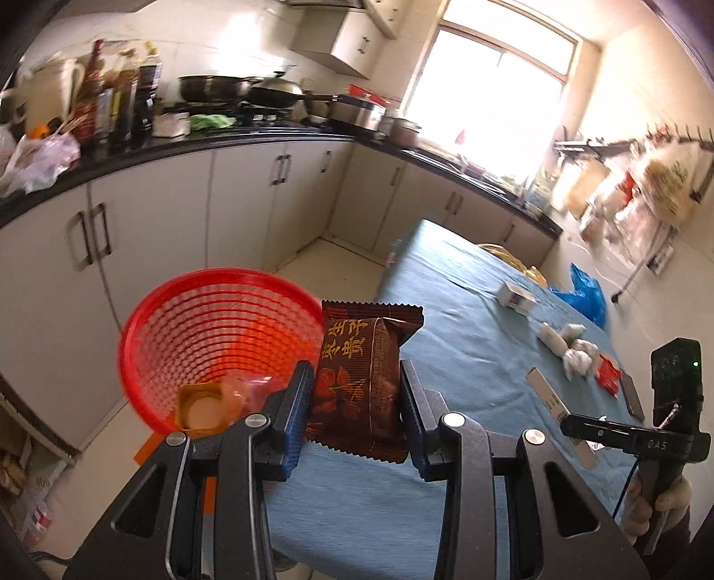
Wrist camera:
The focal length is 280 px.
**Question:** What depth would a depth sensor at the camera report for the spot at pixel [167, 161]? (in cm) Tell me briefly.
**Answer:** Estimated at 49.1 centimeters.

**Question:** The spot at pixel [586, 266]: more than 50 centimeters from the lens or not?
**Answer:** yes

**Question:** How far is the spot at pixel [442, 75] from where the picture was taken? (in cm) Tell me briefly.
**Answer:** I'd estimate 158.3 centimeters.

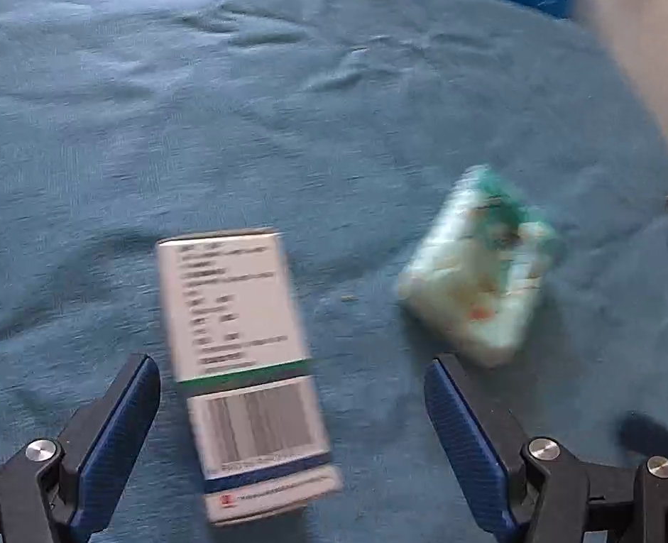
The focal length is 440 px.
**Question:** What depth would a depth sensor at the camera report for the spot at pixel [341, 211]? (in cm) Tell me briefly.
**Answer:** Estimated at 17.7 centimeters.

**Question:** The spot at pixel [53, 331]: more than 21 centimeters from the lens or not?
**Answer:** no

**Question:** How far is the spot at pixel [162, 368] from where the picture was taken? (in cm) Tell me briefly.
**Answer:** I'd estimate 13.2 centimeters.

